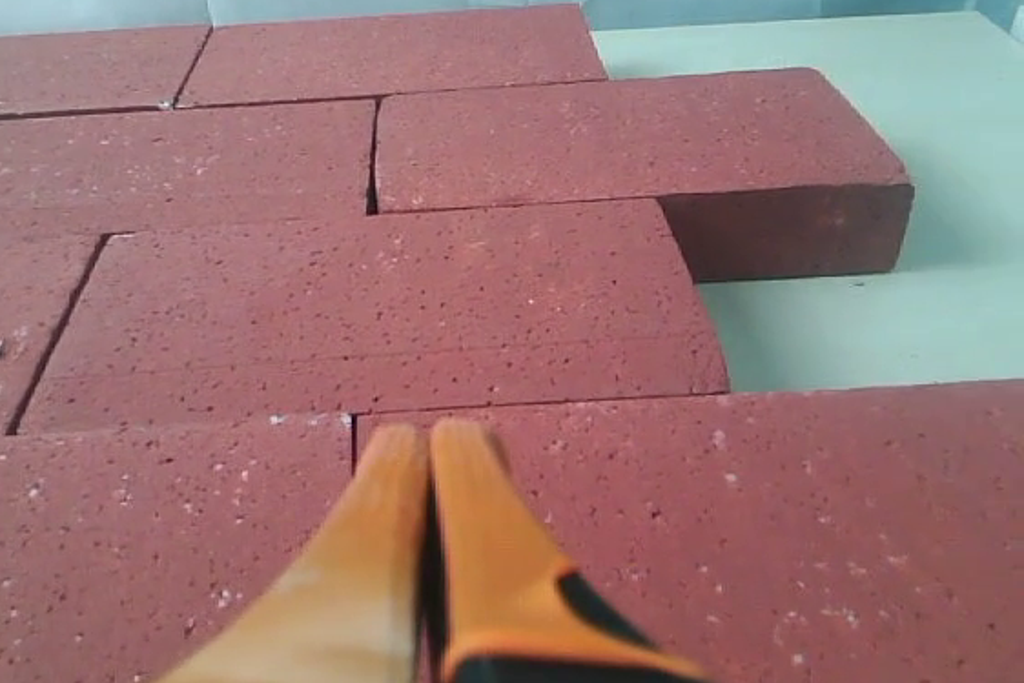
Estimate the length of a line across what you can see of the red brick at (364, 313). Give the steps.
Actual size ≈ 23.4 cm
Opposite edges: (66, 331), (697, 295)
Apparent size = √((697 - 66)² + (331 - 295)²) = 632 px
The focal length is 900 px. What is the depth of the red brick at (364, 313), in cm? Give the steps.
Depth = focal length × actual size / apparent size = 900 × 23.4 / 632 = 33.3 cm
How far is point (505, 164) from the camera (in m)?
0.42
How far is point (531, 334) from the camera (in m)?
0.32
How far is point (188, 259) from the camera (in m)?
0.37
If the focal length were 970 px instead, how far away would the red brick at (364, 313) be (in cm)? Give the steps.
Depth = focal length × actual size / apparent size = 970 × 23.4 / 632 = 35.9 cm
